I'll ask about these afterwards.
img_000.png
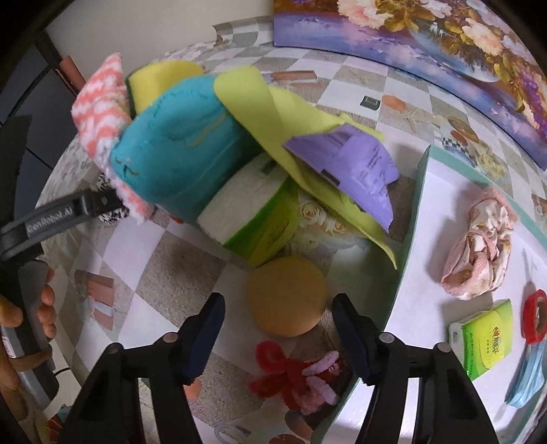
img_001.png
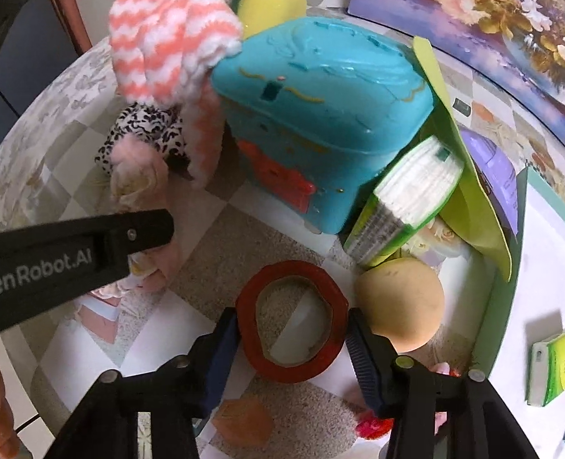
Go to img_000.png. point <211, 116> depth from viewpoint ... 74 millimetres
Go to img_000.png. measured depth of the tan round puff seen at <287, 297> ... 117 millimetres
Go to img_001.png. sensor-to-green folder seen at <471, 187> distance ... 86 millimetres
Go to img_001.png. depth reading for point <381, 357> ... 76 millimetres
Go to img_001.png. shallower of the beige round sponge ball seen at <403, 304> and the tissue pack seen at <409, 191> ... The tissue pack
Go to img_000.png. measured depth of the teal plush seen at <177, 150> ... 72 millimetres
